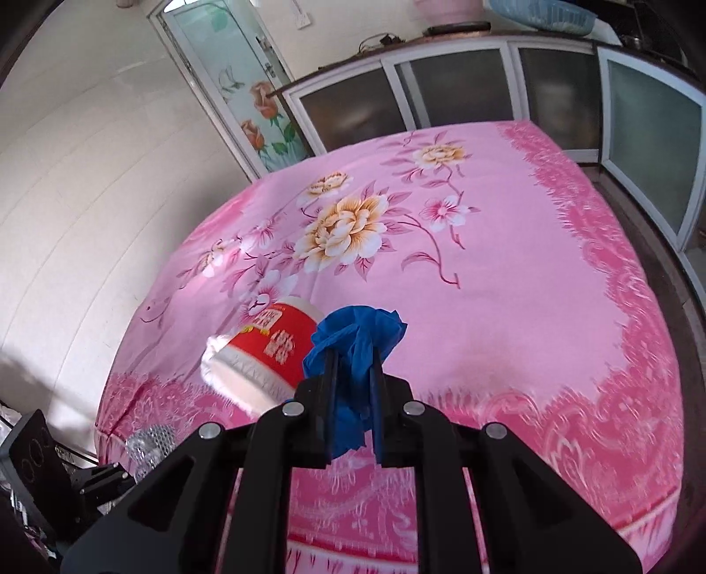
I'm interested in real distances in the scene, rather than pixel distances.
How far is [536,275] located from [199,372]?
38.1cm

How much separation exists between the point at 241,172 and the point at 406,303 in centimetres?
195.2

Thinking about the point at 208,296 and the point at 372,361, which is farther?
the point at 208,296

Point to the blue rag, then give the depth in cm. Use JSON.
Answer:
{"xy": [353, 349], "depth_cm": 11.8}

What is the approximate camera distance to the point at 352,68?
0.77 meters

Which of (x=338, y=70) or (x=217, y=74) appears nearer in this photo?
(x=338, y=70)

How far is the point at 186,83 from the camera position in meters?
1.19

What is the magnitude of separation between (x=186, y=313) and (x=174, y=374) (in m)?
0.11

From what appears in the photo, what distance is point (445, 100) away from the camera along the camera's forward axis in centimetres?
83.1

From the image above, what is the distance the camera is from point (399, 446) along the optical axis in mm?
68

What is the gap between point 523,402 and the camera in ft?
0.50

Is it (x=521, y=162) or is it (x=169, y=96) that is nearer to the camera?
(x=521, y=162)

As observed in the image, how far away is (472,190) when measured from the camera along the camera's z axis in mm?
313

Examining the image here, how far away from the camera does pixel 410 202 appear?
1.116 ft

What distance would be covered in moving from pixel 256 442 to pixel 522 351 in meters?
0.19

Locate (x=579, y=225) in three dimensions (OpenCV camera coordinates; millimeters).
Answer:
(249, -68, 216)

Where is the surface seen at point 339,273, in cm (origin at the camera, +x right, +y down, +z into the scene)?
(-1.5, -1.5, 30.3)

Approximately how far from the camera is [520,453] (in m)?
0.05
